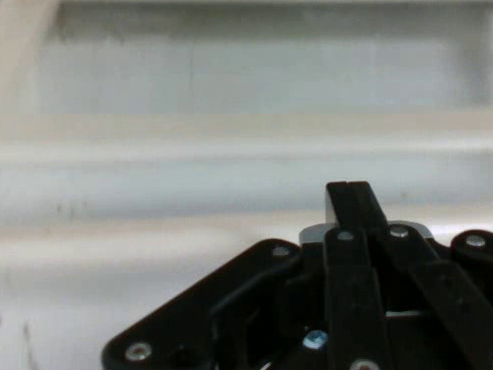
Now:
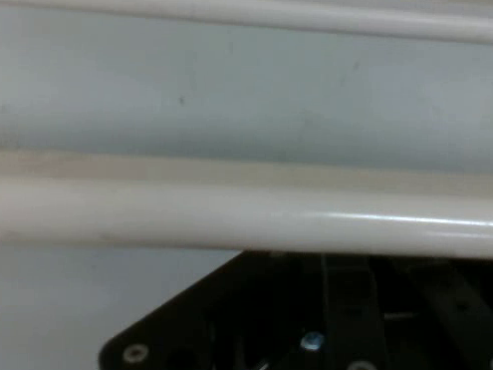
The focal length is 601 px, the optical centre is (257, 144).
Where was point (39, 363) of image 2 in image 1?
hidden
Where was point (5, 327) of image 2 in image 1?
[87, 331]
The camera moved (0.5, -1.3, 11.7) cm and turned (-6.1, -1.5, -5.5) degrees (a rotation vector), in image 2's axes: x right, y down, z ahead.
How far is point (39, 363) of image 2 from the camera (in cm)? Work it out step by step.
Same point in image 1: hidden, so can't triangulate
Estimated depth ~ 24.2 cm
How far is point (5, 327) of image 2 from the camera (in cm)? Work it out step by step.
Same point in image 1: (87, 331)
Lens distortion: small
Corrected for the turn = (87, 331) rotated by (6.1, 1.5, 5.5) degrees = (94, 246)
Parallax in x = 94 - 5 = 89 px
Pixels from centre = 94 - 257 = -163 px
Depth = (focal length * move right - pixels from centre * move ahead) / parallax = (601 * 0.5 - (-163) * 11.7) / 89 = (300.5 - (-1907.1)) / 89 = 2207.6 / 89 = 24.8 cm
